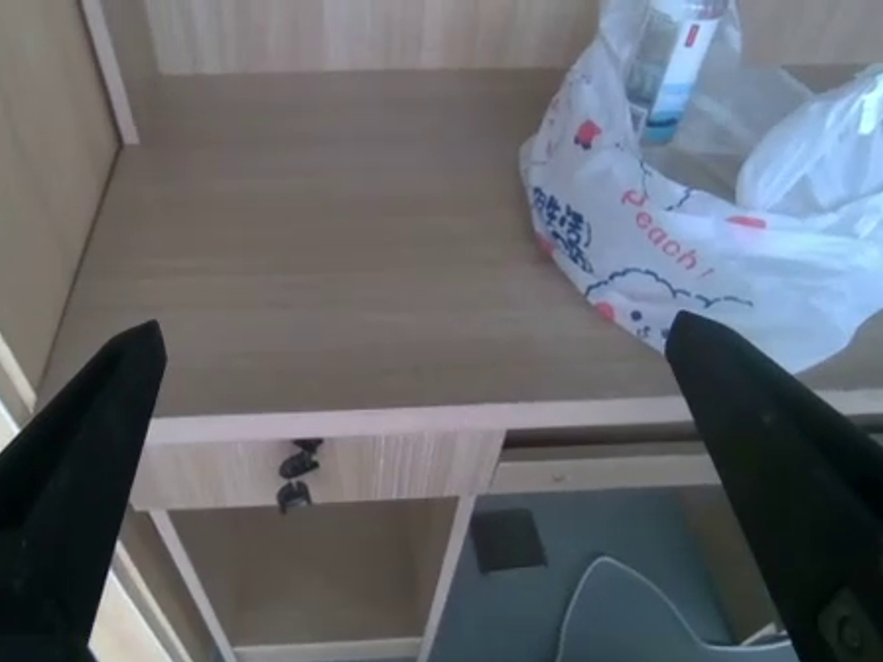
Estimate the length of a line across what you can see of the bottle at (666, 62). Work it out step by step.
Actual size ≈ 5.2 cm
Opposite edges: (638, 51), (696, 75)
Size in pixels = √((696 − 638)² + (75 − 51)²) = 63 px
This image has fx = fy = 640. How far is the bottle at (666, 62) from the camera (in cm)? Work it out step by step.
Distance = focal length × actual size ÷ size in pixels = 640 × 5.2 ÷ 63 = 52.8 cm
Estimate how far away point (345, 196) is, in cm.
57.0
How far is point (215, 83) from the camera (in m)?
0.687
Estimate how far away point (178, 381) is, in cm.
44.1
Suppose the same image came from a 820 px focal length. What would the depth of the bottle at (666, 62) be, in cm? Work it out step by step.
Distance = focal length × actual size ÷ size in pixels = 820 × 5.2 ÷ 63 = 67.7 cm
